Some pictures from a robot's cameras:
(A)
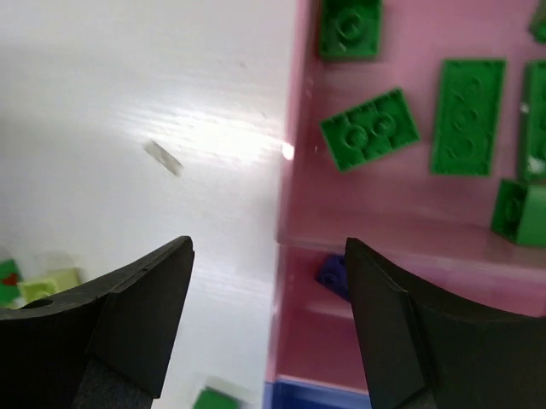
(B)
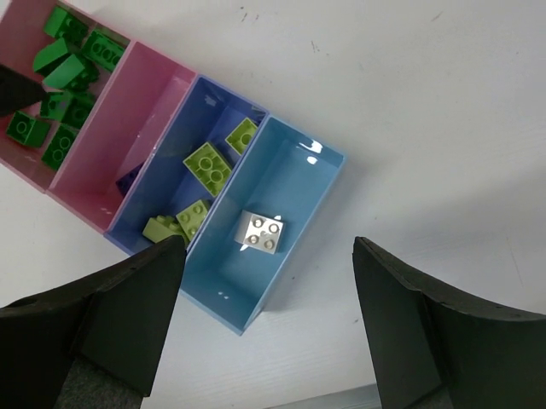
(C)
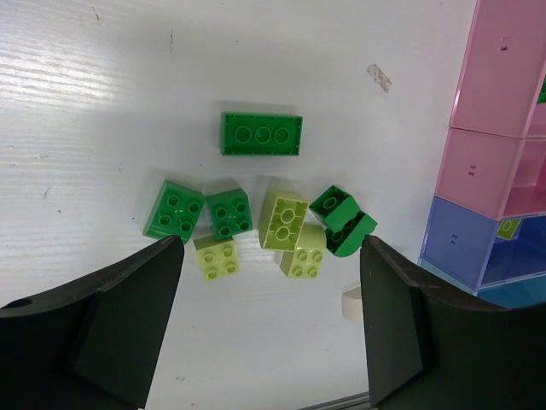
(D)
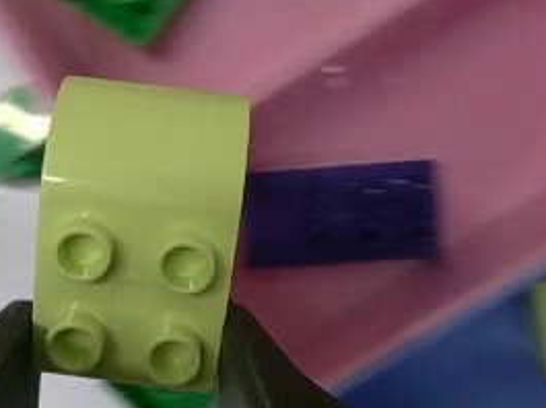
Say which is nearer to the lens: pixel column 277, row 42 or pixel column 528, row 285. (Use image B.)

pixel column 528, row 285

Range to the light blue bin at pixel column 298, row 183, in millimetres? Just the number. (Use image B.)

334

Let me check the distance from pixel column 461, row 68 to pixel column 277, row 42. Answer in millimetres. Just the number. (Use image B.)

186

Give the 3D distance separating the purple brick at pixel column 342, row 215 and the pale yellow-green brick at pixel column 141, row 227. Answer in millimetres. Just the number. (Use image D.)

146

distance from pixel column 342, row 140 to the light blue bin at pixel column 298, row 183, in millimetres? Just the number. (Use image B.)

61

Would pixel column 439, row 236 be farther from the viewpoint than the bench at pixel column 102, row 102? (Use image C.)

Yes

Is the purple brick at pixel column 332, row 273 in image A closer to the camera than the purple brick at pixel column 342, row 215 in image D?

Yes

